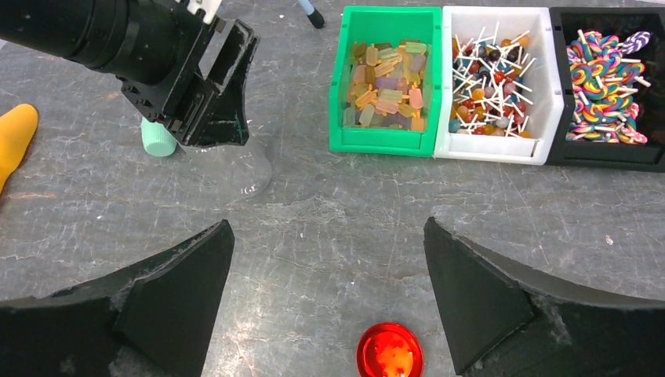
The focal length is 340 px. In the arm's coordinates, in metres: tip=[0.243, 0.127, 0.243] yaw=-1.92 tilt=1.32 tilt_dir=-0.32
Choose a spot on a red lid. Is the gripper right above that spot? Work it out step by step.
Red lid: at (389, 355)
Spot straight below the gripper: (353, 295)
Error right in the image ≈ 0.034 m
Error up in the image ≈ -0.057 m
Image right, in the arm's axes = (cos(yaw), sin(yaw)) = (cos(-1.92), sin(-1.92)) = (-0.342, -0.940)
Image up, in the arm's axes = (-sin(yaw), cos(yaw)) = (0.940, -0.342)
Move = error right · image right + error up · image up = 0.034 · (-0.342, -0.940) + (-0.057) · (0.940, -0.342) = (-0.065, -0.012) m
Target = tip + move = (0.243, 0.127) + (-0.065, -0.012) = (0.178, 0.115) m
Length of the move = √((-0.065)² + (-0.012)²) = 0.066 m
Lined up (within 0.02 m)? 0.066 ≥ 0.02, so no
